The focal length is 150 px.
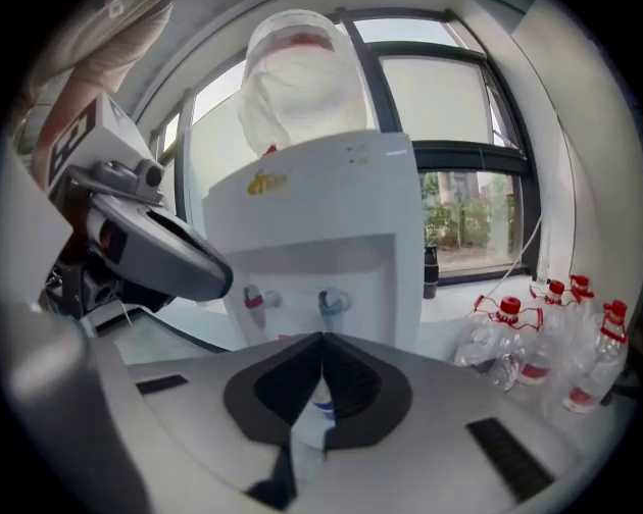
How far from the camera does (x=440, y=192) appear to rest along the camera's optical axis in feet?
2.24

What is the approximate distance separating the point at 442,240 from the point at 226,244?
1.00m

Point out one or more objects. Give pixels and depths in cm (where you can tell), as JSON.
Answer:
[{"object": "blue tap", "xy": [331, 300], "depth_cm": 17.4}, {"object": "water dispenser", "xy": [325, 219]}, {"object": "red tap", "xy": [252, 298], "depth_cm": 19.5}, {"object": "inverted bottle", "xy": [298, 83]}]

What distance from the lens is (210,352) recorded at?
0.96m

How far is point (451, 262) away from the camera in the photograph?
739 millimetres

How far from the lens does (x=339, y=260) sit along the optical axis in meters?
0.16

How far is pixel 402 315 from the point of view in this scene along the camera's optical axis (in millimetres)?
149

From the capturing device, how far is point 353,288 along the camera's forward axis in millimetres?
164

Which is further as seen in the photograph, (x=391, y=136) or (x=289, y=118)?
(x=289, y=118)

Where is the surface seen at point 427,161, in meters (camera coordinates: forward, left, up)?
(0.573, -0.499, 0.455)

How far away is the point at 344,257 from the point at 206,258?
0.12 m

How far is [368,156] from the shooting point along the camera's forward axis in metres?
0.12

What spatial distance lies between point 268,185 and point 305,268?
10.3 cm

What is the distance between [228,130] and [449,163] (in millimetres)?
1468

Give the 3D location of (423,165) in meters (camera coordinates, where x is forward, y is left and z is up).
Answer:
(0.587, -0.481, 0.437)

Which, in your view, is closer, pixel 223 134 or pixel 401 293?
pixel 401 293

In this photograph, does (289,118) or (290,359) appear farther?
(289,118)

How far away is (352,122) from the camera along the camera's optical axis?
0.20 m
